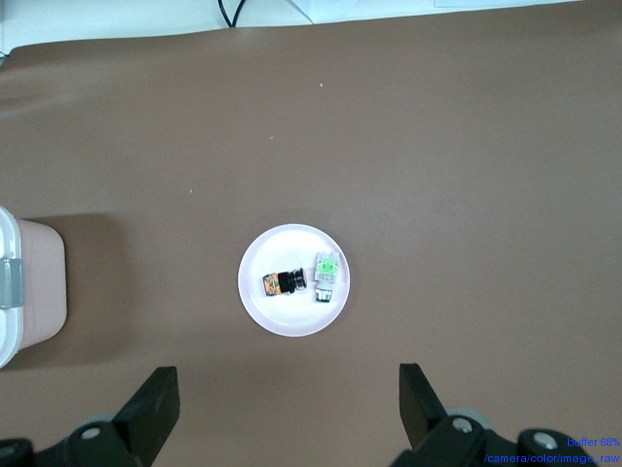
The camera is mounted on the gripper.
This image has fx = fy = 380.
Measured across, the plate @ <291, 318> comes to 183mm.
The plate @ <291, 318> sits 629mm from the camera.
